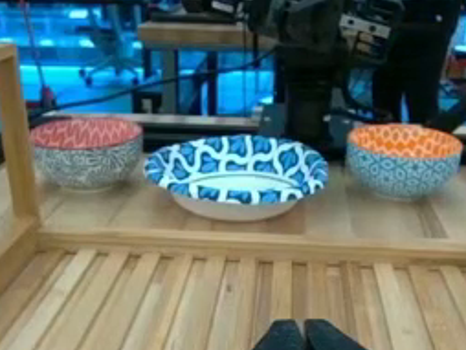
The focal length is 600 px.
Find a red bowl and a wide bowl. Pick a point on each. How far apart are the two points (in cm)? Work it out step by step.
Red bowl: pixel (99, 131), depth ≈ 64.3 cm
Wide bowl: pixel (283, 173), depth ≈ 62.3 cm
Offset across the image ≈ 20.3 cm
Depth offset = 64.3 - 62.3 = 2.0 cm
Total distance = √(offset across the image² + depth offset²) = √(20.3² + 2.0²) = 20.4 cm
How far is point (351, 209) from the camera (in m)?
0.60
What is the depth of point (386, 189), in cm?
60.6
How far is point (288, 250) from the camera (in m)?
0.50
